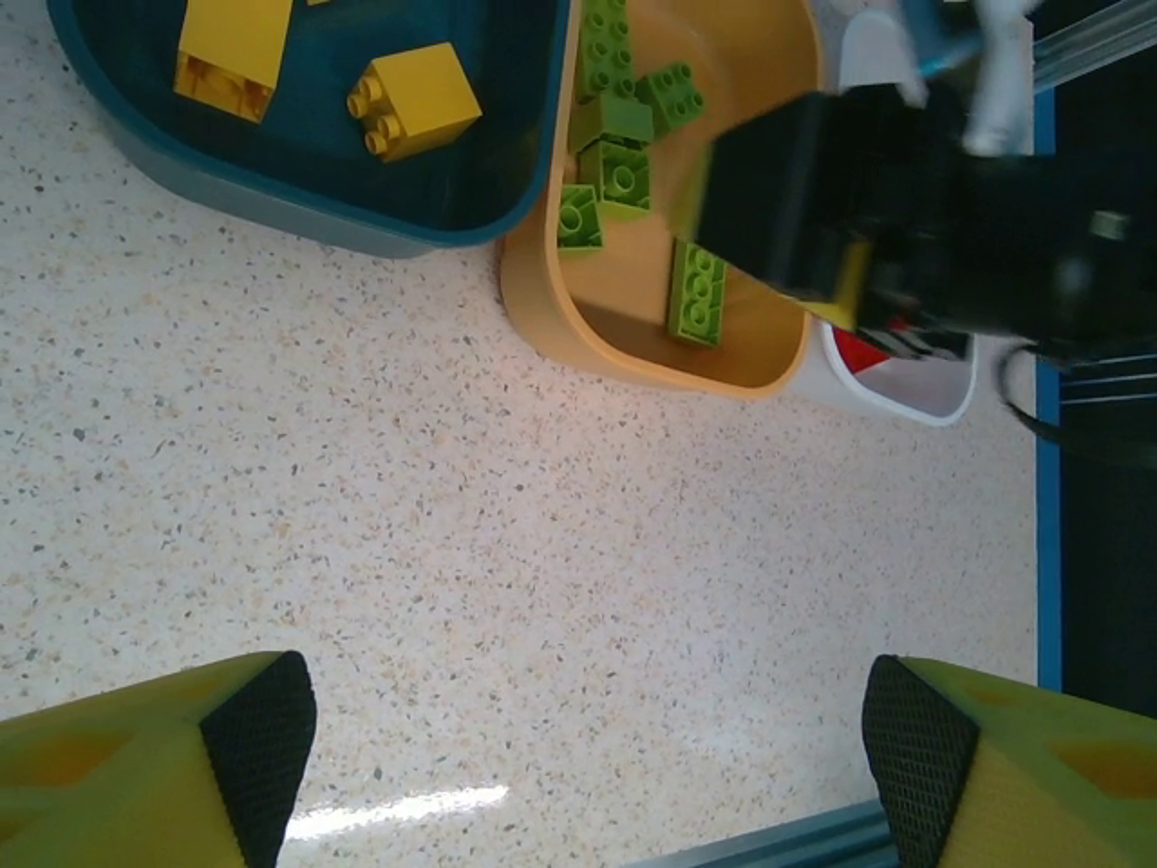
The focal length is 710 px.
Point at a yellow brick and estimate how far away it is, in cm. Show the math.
Pixel: (411, 100)
Opposite edges: (363, 123), (465, 77)
Apparent size = √((465 − 363)² + (123 − 77)²) = 112 px
True size ≈ 4.7 cm
Depth = focal length × true size ÷ apparent size = 710 × 4.7 ÷ 112 = 29.8 cm
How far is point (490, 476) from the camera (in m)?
0.332
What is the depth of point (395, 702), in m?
0.299
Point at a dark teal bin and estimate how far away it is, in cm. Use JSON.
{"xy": [311, 136], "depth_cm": 29.1}
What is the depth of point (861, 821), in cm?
47.3
